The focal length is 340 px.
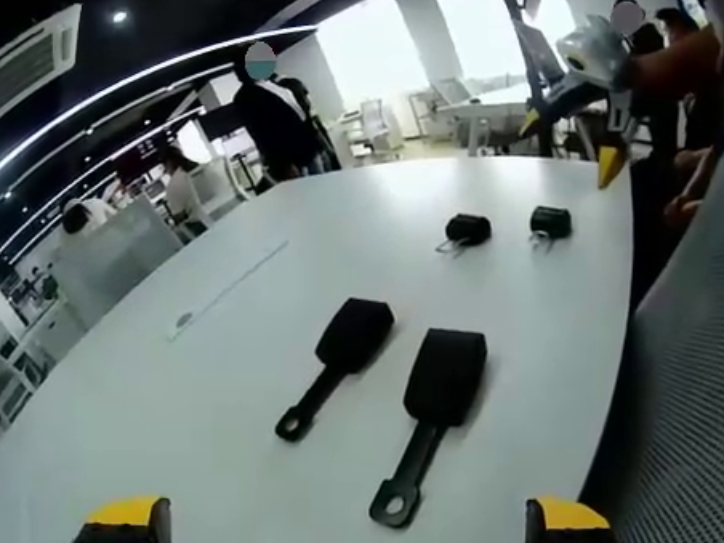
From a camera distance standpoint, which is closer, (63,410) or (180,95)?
(63,410)

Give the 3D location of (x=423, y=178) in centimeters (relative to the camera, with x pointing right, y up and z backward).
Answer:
(12.5, 19.3, -67.2)

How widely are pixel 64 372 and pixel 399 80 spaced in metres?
4.587

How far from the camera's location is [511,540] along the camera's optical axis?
134 millimetres

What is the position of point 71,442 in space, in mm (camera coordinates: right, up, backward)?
(-458, -241, -332)

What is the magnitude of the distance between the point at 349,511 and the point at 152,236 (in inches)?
49.21

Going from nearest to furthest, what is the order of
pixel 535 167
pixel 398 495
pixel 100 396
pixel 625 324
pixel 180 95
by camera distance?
pixel 398 495 → pixel 625 324 → pixel 100 396 → pixel 535 167 → pixel 180 95

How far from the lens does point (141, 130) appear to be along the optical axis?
15.635 ft

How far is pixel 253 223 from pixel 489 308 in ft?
2.161

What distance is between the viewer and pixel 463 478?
17.9cm

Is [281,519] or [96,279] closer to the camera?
[281,519]

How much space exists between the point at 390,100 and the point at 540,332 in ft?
15.195

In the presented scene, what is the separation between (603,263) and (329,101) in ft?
16.698

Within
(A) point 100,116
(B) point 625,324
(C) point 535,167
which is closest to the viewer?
(B) point 625,324

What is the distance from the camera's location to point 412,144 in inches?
162.48

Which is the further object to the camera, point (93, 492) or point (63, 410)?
point (63, 410)

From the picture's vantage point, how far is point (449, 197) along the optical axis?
0.549 metres

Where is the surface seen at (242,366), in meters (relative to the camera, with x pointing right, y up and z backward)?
(-0.133, -0.102, -0.350)

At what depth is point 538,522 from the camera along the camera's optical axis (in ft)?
0.224

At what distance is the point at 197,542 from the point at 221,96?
19.844 ft

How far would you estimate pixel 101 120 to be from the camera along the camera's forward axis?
3.987 meters

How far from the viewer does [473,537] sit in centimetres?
14.4

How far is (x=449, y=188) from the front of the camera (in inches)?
23.02
